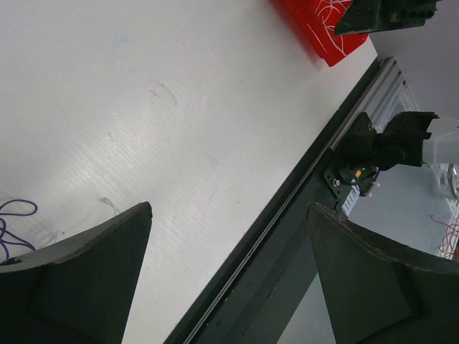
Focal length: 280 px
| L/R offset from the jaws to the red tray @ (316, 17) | right 5.6 inches |
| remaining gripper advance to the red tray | 16.2 inches |
